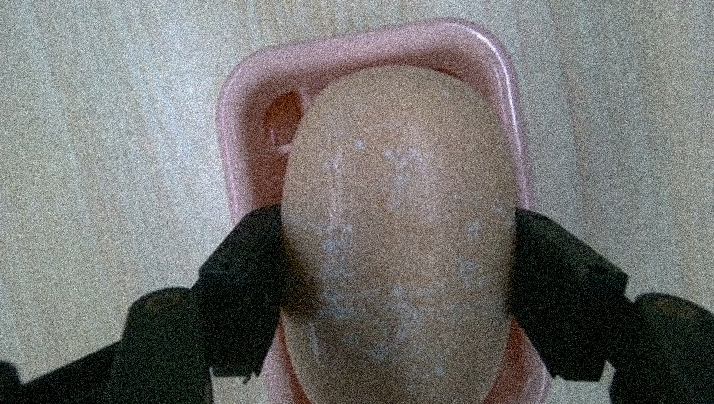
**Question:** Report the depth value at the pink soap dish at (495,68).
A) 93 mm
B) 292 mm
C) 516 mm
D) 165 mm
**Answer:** A

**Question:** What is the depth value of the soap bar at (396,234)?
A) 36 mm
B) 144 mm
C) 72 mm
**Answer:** C

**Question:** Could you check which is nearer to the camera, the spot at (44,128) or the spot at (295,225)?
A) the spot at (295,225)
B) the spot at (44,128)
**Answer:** A

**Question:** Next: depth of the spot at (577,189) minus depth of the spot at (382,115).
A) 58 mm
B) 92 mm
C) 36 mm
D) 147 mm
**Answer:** A

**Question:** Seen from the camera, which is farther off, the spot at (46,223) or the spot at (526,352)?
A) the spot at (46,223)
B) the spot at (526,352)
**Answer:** A

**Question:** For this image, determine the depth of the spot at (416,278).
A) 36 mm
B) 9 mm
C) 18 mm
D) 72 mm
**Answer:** D

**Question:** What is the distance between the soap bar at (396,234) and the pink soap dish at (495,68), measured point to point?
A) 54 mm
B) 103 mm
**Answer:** A

